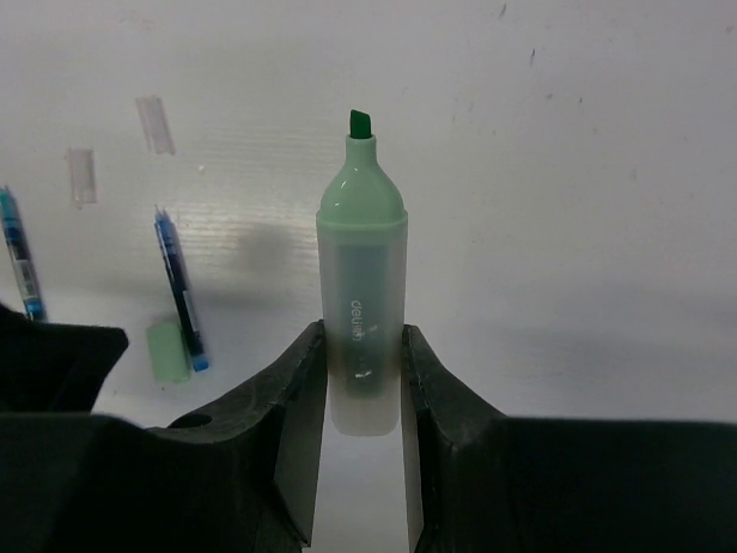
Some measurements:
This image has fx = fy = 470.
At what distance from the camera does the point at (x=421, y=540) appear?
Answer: 7.3 centimetres.
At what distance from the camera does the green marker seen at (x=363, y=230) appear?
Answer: 11.6 centimetres.
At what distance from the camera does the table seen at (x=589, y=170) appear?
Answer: 30.0 centimetres.
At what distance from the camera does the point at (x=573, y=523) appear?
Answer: 2.9 centimetres.
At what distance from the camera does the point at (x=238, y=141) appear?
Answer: 33.4 centimetres.
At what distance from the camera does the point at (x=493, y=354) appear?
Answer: 31.0 centimetres.
